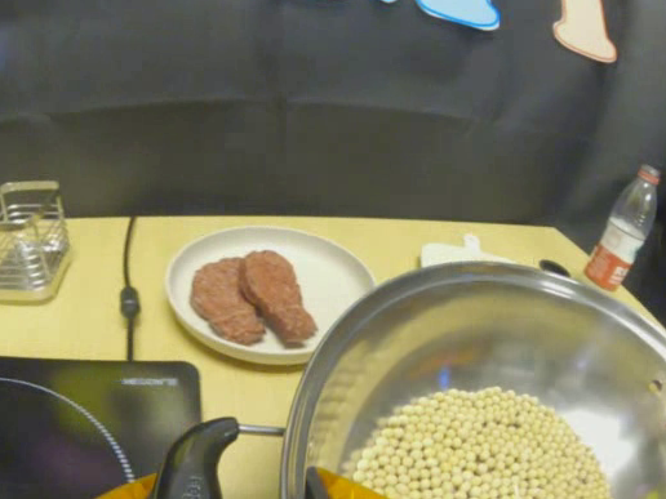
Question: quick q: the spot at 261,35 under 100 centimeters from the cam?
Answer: Yes

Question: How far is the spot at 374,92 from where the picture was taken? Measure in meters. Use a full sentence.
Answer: Looking through the camera, the spot at 374,92 is about 0.57 meters away.

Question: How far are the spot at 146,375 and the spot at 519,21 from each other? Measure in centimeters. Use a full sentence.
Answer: The direct distance between the spot at 146,375 and the spot at 519,21 works out to 78 centimeters.

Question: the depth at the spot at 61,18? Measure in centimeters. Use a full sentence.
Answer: The spot at 61,18 sits 36 centimeters from the camera.

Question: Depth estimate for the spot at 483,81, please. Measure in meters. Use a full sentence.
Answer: Relative to the camera, the spot at 483,81 sits at a depth of 0.60 meters.

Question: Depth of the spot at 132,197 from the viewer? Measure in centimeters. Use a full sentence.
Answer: From the viewpoint of this photo, the spot at 132,197 is 54 centimeters away.

